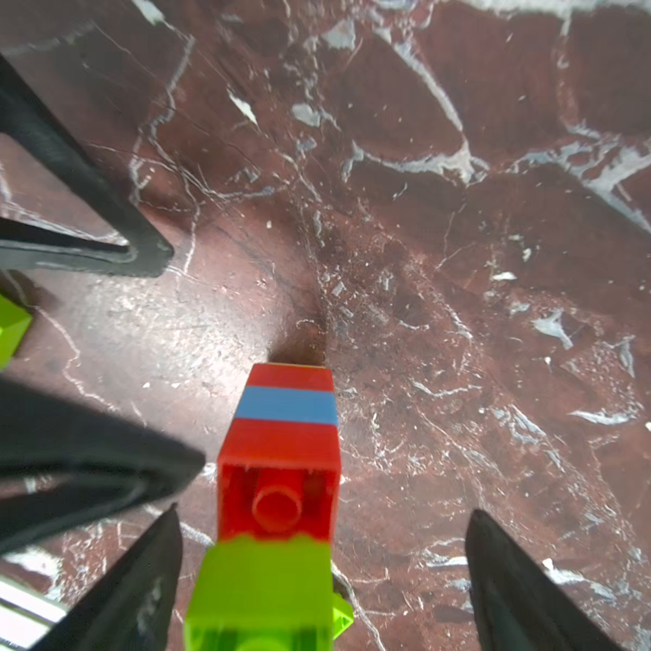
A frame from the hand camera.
Prompt: Compute the x-y correction (end-effector frame, no approach) needed to point the gripper at the lime-green lego brick at [260, 606]. [centimeters]
Response: 1.4 centimeters to the left; 0.2 centimeters down

